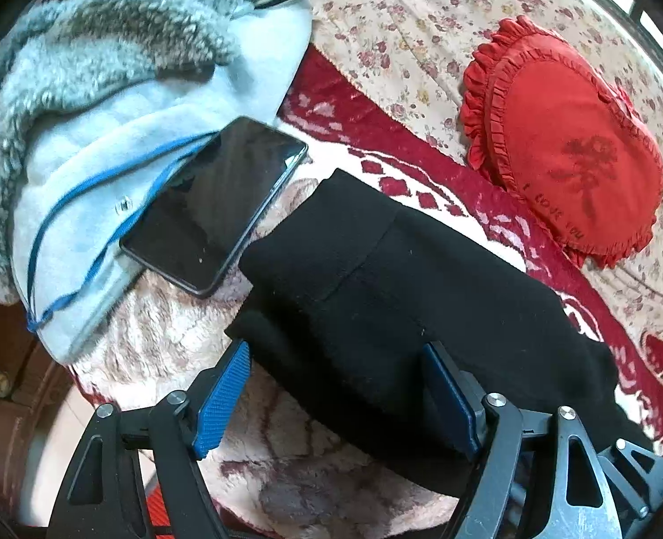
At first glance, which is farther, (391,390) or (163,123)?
(163,123)

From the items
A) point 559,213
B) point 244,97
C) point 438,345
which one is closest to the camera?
point 438,345

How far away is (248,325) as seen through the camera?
13.1cm

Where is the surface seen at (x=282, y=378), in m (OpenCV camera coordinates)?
(-0.024, 0.053, 0.123)

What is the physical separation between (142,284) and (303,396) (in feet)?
0.402

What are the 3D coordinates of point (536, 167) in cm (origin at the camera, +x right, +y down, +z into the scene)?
(28.4, -14.4, 27.9)

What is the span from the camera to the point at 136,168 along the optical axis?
5.71 inches

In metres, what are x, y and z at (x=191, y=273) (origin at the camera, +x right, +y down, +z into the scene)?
(-0.082, 0.002, 0.144)

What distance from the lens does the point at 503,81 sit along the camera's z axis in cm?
24.9

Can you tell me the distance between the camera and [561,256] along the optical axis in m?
0.252

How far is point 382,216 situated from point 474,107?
1.100ft

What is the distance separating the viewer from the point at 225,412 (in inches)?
3.37

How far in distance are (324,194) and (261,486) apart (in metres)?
0.178

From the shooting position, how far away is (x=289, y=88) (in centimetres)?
26.3

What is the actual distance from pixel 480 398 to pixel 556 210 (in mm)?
378

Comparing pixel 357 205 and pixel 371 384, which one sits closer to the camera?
pixel 371 384

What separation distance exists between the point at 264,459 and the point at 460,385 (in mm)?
109

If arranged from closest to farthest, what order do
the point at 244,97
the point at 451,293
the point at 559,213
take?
1. the point at 451,293
2. the point at 244,97
3. the point at 559,213

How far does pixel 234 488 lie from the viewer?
0.115 metres

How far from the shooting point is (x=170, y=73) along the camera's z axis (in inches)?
5.77

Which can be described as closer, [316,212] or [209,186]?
[316,212]

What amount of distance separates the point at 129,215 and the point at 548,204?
0.482 m

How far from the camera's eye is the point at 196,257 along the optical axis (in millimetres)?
149
